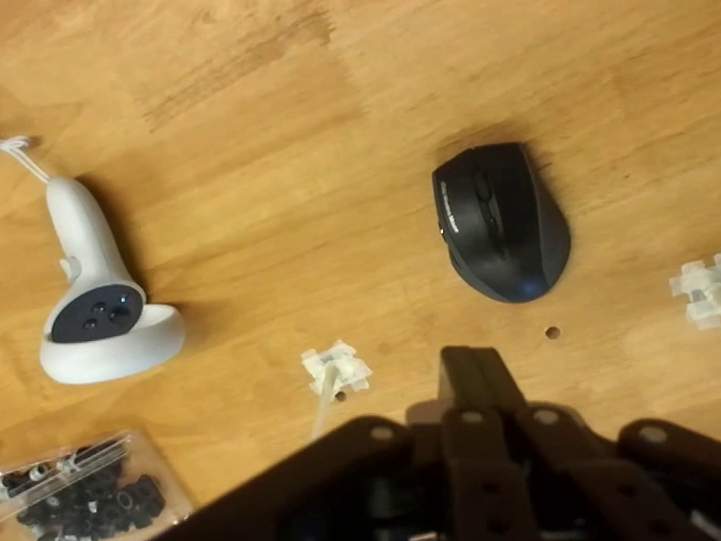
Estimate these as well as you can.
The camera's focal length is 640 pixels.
How wide should I open the fingers to get around the mouse @ (503,223), in cm? Round it. Tell me briefly.
=> The true width of the mouse @ (503,223) is 7 centimeters.
How long is the mouse @ (503,223), measured along its longest visible side, in cm? Round it. Tell me briefly.
=> The length of the mouse @ (503,223) is about 10 centimeters.
